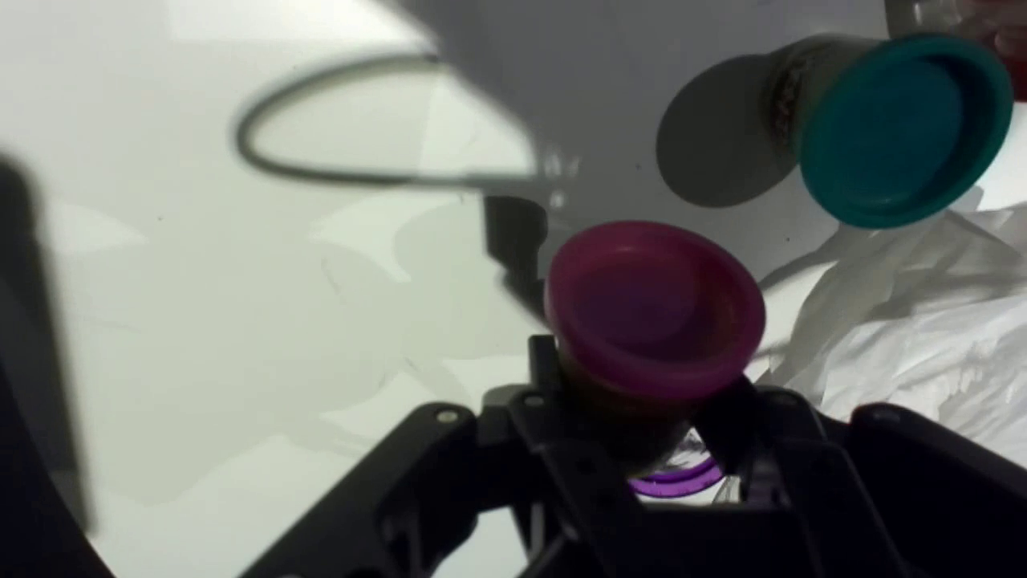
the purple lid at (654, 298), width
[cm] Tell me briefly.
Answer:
5 centimeters
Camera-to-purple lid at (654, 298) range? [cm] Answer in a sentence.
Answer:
I'd say 14 centimeters.
